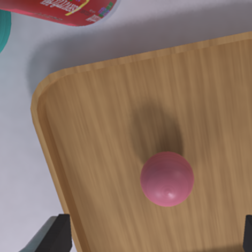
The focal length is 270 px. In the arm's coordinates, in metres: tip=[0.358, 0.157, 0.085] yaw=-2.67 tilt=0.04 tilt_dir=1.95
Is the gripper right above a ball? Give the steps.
Ball: pixel (167, 178)
Spot straight below the gripper: (158, 167)
Offset right in the picture ≈ 0.006 m
Offset up in the picture ≈ -0.006 m
Picture right, in the arm's axes = (cos(yaw), sin(yaw)) = (cos(-2.67), sin(-2.67)) = (-0.891, -0.454)
Picture up, in the arm's axes = (-sin(yaw), cos(yaw)) = (0.454, -0.891)
Move = offset right × picture right + offset up × picture up = 0.006 × (-0.891, -0.454) + (-0.006) × (0.454, -0.891) = (-0.008, 0.003) m
New position = tip + move = (0.358, 0.157) + (-0.008, 0.003) = (0.350, 0.160) m
Length of the move = √((-0.008)² + 0.003²) = 0.009 m
Lined up (within 0.02 m)? 0.009 < 0.02, so yes
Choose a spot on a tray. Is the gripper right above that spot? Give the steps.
Tray: pixel (190, 117)
Spot straight below the gripper: (158, 167)
Offset right in the picture ≈ 0.026 m
Offset up in the picture ≈ 0.029 m
Picture right, in the arm's axes = (cos(yaw), sin(yaw)) = (cos(-2.67), sin(-2.67)) = (-0.891, -0.454)
Picture up, in the arm's axes = (-sin(yaw), cos(yaw)) = (0.454, -0.891)
Move = offset right × picture right + offset up × picture up = 0.026 × (-0.891, -0.454) + 0.029 × (0.454, -0.891) = (-0.010, -0.038) m
New position = tip + move = (0.358, 0.157) + (-0.010, -0.038) = (0.348, 0.119) m
Length of the move = √((-0.010)² + (-0.038)²) = 0.039 m
Lined up (within 0.02 m)? 0.039 ≥ 0.02, so no
